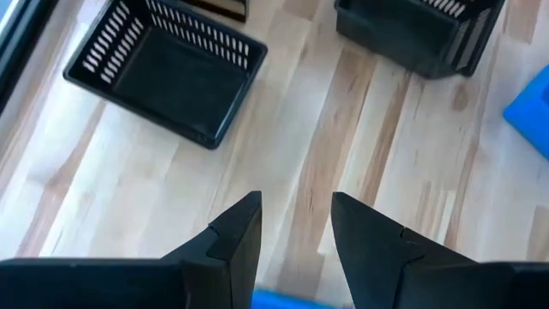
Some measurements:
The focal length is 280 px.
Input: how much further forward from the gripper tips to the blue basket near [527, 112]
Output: About 209 mm.
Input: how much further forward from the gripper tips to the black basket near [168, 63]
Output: About 232 mm.
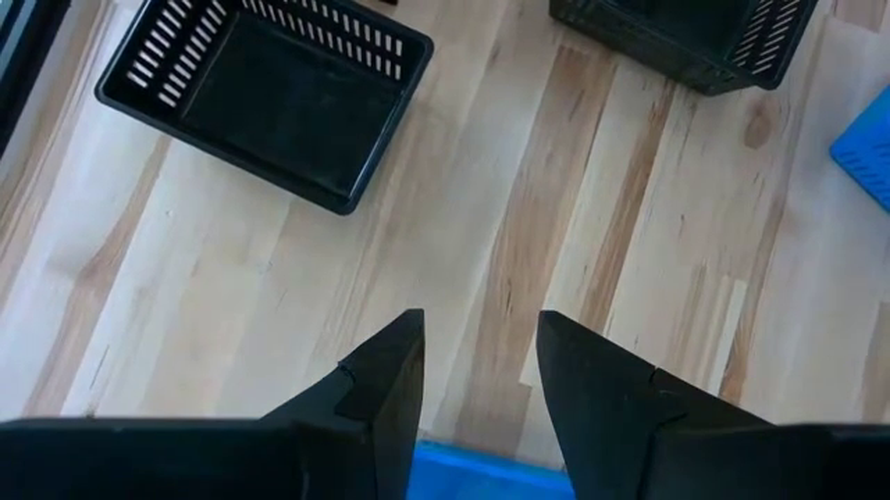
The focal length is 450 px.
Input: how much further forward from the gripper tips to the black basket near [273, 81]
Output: About 229 mm.
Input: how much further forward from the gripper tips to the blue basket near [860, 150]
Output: About 216 mm.
